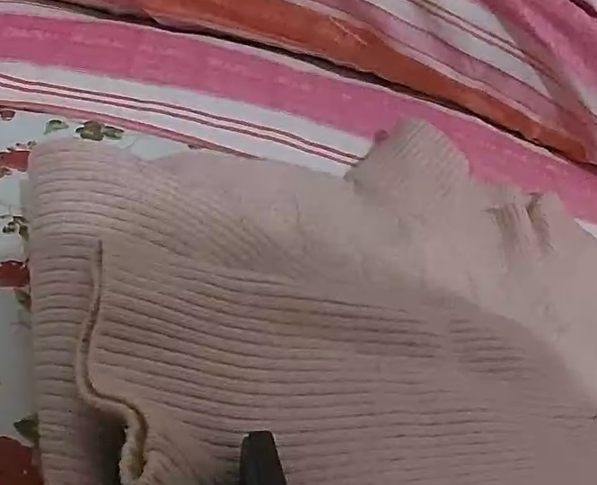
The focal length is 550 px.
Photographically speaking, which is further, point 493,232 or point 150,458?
point 493,232

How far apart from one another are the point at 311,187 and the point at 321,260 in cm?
5.6

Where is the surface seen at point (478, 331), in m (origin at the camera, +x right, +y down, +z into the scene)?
(0.057, 0.026, 0.164)

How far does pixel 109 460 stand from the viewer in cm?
10.0

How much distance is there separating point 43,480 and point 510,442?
0.383 feet

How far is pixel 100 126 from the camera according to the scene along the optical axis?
234 mm

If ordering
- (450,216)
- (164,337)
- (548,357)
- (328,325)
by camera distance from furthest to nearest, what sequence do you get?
(450,216) > (548,357) > (328,325) > (164,337)

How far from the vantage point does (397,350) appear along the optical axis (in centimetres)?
14.5

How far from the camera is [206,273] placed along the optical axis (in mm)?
133

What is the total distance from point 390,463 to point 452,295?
99 millimetres

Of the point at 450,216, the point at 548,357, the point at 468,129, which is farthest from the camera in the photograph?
the point at 468,129

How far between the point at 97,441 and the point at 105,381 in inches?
0.52

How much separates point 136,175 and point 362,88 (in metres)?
0.216

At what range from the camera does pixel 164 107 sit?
0.260 metres

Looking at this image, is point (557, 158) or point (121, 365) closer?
point (121, 365)

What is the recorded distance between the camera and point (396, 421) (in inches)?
4.94

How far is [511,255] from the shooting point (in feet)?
0.847

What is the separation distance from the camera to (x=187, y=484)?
0.094 m

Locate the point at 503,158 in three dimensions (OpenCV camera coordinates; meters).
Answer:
(0.136, -0.057, 0.344)

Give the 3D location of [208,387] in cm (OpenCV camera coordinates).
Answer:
(-1.9, 3.1, 11.4)

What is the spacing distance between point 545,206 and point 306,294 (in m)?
0.224

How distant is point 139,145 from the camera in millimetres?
236

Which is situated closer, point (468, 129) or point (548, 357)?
point (548, 357)
